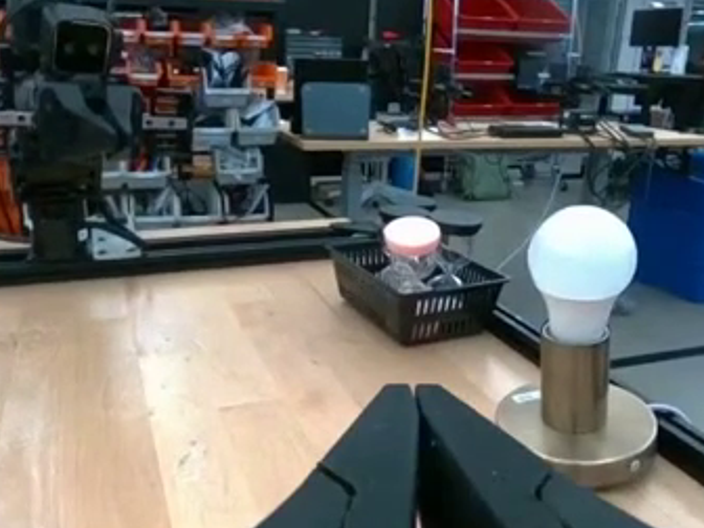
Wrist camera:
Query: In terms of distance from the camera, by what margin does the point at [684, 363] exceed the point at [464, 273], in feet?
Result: 6.0
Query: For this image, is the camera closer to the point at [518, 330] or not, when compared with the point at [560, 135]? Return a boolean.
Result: true
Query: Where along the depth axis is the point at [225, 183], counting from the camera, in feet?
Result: 7.9
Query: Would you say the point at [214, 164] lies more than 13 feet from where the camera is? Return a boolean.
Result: false
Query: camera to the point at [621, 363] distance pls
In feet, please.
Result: 7.9
